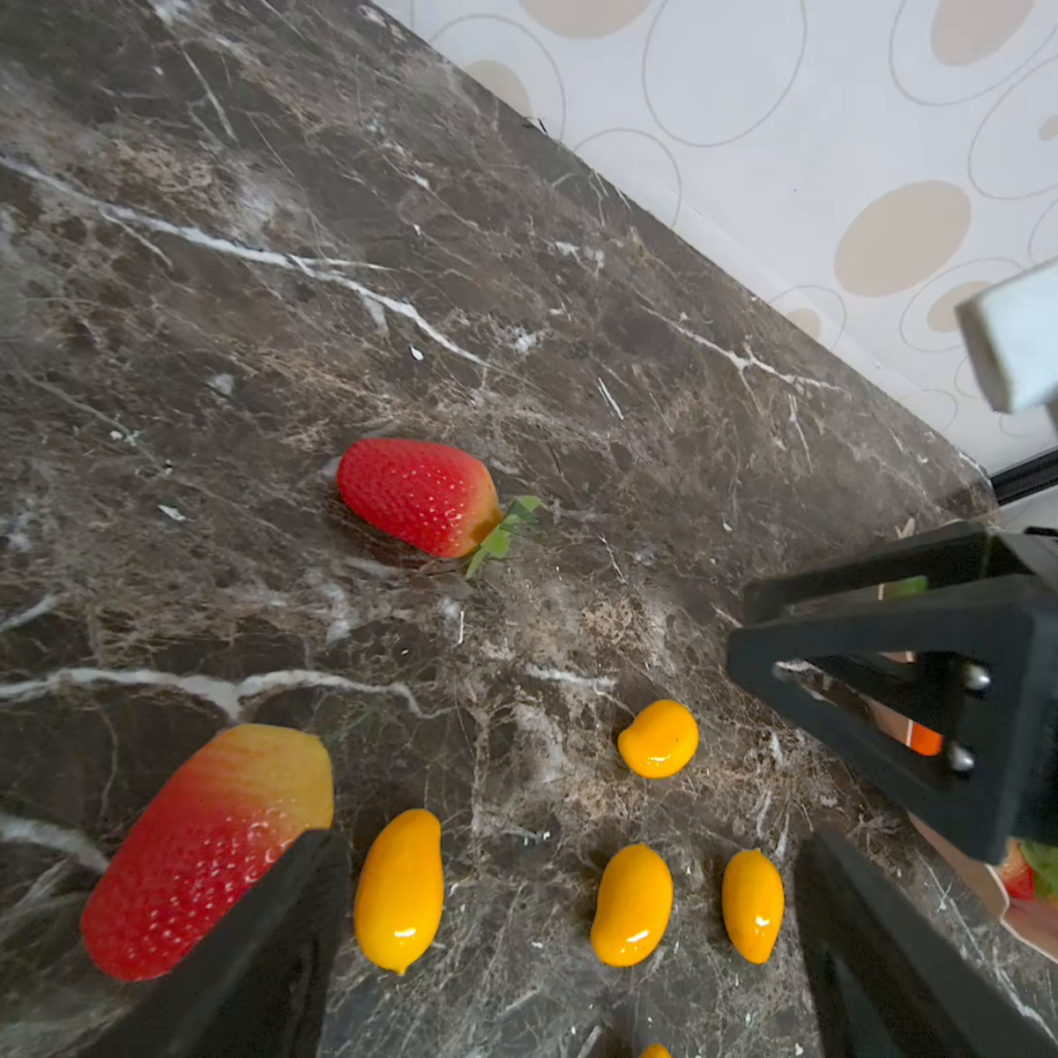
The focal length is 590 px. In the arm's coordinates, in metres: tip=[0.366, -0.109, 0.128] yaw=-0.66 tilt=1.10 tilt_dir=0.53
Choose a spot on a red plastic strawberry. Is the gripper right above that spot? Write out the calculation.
Red plastic strawberry: pixel (413, 487)
Going straight down, the gripper lands at: (325, 877)
Offset right in the image ~ 0.001 m
Offset up in the image ~ 0.116 m
Image right, in the arm's axes = (cos(yaw), sin(yaw)) = (cos(-0.66), sin(-0.66)) = (0.790, -0.613)
Image up, in the arm's axes = (-sin(yaw), cos(yaw)) = (0.613, 0.790)
Move = offset right * image right + offset up * image up = 0.001 * (0.790, -0.613) + 0.116 * (0.613, 0.790) = (0.072, 0.091) m
Goal = tip + move = (0.366, -0.109) + (0.072, 0.091) = (0.438, -0.018) m
Distance to move = sqrt(0.072**2 + 0.091**2) = 0.116 m
Lined up (within 0.02 m)? 0.116 >= 0.02, so no
